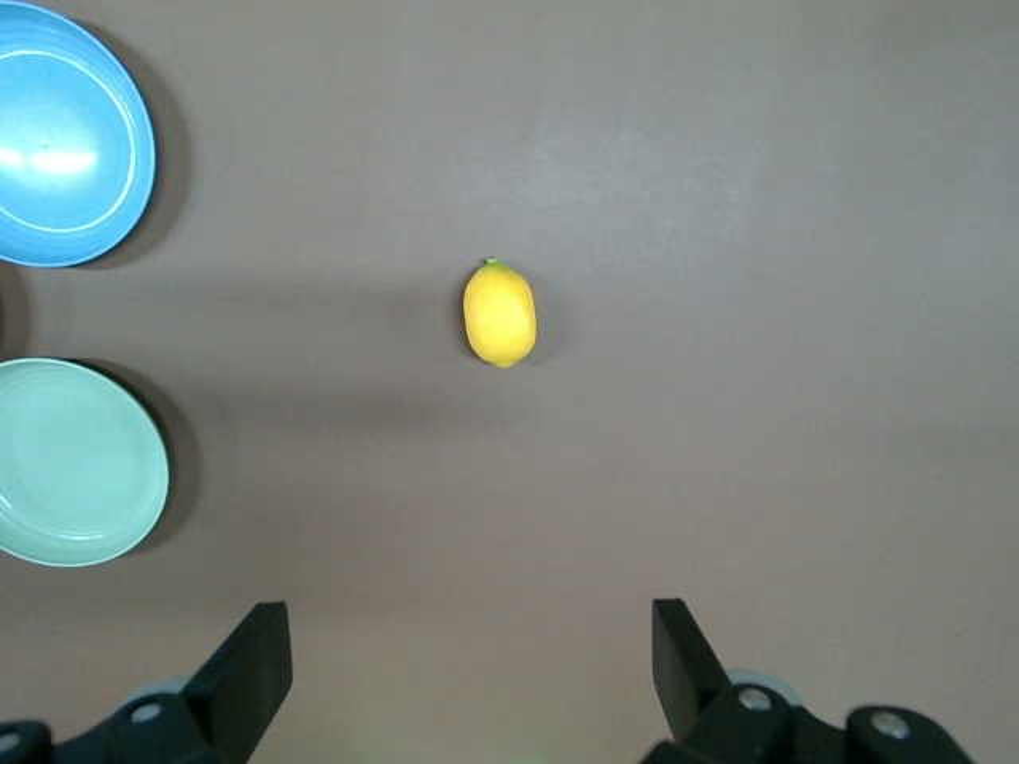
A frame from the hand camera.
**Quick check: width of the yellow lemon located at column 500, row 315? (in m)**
To fit around the yellow lemon located at column 500, row 315, the fingers should spread 0.060 m.

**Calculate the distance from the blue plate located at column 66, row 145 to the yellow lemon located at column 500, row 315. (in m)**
The yellow lemon located at column 500, row 315 lies at a distance from the blue plate located at column 66, row 145 of about 0.386 m.

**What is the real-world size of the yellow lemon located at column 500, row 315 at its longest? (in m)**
In the real world, the longest dimension of the yellow lemon located at column 500, row 315 is about 0.086 m.

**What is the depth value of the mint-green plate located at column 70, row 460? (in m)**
The camera sees the mint-green plate located at column 70, row 460 at a depth of 0.565 m.

